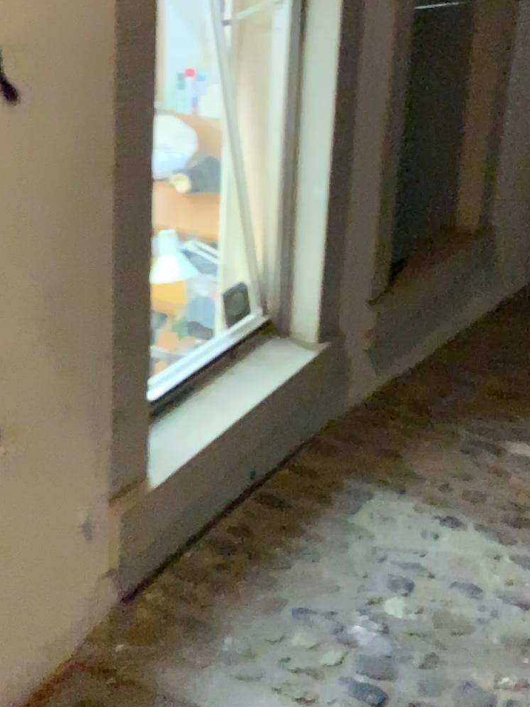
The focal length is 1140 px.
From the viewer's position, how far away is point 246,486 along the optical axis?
2.96m

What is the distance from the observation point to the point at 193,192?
10.4ft

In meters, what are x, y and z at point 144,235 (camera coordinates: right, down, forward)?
(-0.24, -0.23, 2.25)

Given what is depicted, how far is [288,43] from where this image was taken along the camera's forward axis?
2.90 metres

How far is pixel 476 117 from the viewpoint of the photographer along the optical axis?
4333 millimetres

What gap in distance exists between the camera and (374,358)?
3700mm

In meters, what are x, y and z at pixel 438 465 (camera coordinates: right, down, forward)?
(0.50, 0.32, 3.28)

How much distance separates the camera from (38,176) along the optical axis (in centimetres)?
187

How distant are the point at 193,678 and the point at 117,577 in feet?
0.99

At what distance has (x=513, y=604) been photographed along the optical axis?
2.60 m

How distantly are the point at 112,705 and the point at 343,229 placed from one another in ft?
5.34

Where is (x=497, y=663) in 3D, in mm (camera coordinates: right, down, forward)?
(474, 629, 2370)

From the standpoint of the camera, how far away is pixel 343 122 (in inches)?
124

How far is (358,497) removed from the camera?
3.02 metres
